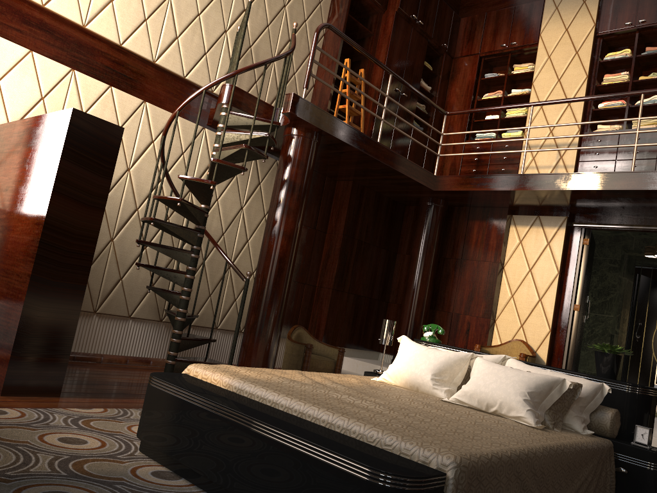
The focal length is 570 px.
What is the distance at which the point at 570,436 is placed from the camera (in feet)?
8.65

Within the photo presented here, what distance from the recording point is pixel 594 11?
20.0ft

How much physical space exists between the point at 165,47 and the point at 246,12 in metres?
0.75

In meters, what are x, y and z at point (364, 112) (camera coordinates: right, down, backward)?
(0.37, -1.41, -5.97)

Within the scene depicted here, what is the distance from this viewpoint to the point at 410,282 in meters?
6.32

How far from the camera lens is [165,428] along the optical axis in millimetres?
2276

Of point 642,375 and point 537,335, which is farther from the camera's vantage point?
point 642,375

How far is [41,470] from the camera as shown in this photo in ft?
6.51

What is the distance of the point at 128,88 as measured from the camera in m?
4.68

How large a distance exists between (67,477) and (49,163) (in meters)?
1.82

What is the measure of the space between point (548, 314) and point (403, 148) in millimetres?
2443

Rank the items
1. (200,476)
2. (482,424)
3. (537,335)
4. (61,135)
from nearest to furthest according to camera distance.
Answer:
(200,476) < (482,424) < (61,135) < (537,335)

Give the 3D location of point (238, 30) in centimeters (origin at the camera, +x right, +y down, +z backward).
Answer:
(-82, -197, -518)

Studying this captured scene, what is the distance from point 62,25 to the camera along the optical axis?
4269mm

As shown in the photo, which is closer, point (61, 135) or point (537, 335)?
point (61, 135)

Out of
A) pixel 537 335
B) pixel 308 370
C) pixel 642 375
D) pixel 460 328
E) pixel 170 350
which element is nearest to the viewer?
pixel 170 350

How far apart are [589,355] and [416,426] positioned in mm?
5586

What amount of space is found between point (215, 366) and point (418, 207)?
4660 mm

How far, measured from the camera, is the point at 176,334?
14.4 ft

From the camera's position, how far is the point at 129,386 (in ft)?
12.4

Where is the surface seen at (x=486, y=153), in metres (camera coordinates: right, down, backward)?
(1.61, -0.95, -5.78)

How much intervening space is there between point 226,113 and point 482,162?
3.34 meters

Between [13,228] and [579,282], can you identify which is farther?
[579,282]
